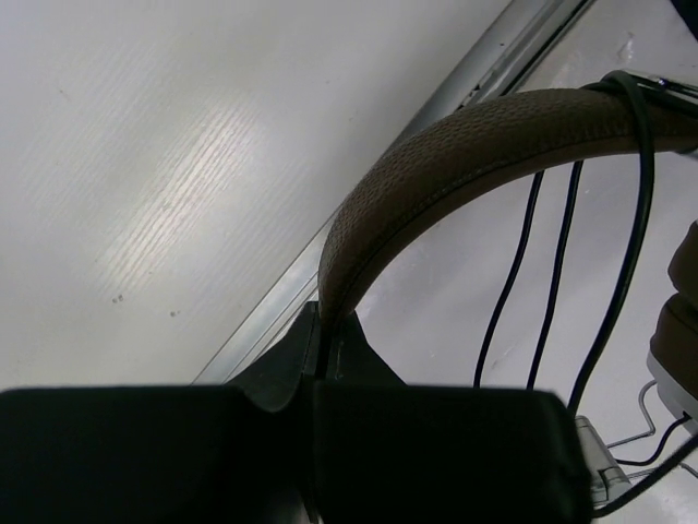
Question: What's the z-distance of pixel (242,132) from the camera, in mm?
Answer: The camera is 291 millimetres from pixel (242,132).

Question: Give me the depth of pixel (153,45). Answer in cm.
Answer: The camera is 27 centimetres from pixel (153,45).

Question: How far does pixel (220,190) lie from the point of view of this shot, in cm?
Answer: About 30 centimetres from the camera.

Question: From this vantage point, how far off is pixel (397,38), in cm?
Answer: Roughly 28 centimetres.

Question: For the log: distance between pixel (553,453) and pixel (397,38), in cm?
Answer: Estimated: 30 centimetres.

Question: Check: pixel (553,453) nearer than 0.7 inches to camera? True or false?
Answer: False.

